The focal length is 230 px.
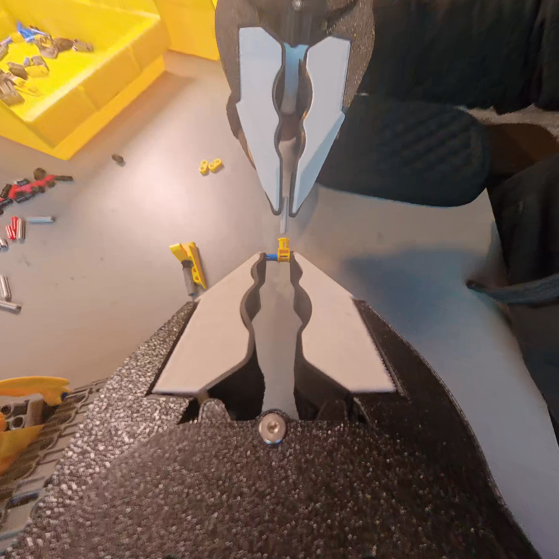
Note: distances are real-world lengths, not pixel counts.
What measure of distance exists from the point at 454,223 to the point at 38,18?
1.996 feet

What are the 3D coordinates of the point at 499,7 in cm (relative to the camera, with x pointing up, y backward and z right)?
(25.0, -21.5, 20.2)

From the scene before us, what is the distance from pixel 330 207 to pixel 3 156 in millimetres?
366

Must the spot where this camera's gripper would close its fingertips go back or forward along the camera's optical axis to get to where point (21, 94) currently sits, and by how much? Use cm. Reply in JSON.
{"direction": "forward", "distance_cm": 14.5}

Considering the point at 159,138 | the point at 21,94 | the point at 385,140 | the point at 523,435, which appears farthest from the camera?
the point at 21,94

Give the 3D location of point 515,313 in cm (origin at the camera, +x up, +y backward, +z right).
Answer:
(-2.3, -16.1, 16.2)

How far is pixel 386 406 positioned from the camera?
0.060 metres

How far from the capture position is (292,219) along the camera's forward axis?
22.1 cm

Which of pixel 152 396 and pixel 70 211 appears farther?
pixel 70 211

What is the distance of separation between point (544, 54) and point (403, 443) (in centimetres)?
37.3

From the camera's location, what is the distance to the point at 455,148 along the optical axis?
8.78 inches

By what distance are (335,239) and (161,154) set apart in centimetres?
21.2

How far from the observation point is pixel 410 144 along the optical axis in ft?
0.743

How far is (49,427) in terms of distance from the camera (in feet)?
0.368

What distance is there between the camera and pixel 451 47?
23.4 cm

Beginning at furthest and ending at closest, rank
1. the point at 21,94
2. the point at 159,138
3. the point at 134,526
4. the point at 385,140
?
the point at 21,94, the point at 159,138, the point at 385,140, the point at 134,526

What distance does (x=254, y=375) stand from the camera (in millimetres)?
166

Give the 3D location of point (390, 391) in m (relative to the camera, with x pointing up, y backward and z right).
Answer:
(-0.031, -0.064, 0.030)

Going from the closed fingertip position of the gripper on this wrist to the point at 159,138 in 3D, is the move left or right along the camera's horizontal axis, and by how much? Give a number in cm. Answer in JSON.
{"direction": "left", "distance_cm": 13.8}

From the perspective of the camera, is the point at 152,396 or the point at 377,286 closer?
the point at 152,396

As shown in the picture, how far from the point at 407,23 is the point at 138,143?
29.8 cm

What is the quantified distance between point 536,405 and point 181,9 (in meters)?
0.516

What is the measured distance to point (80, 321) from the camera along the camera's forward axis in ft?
0.616

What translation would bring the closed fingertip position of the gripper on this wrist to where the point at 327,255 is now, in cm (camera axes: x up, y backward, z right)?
(0.6, -5.3, 4.2)

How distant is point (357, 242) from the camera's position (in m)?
0.210

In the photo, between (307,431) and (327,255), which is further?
(327,255)

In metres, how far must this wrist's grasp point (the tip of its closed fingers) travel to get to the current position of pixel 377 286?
0.092
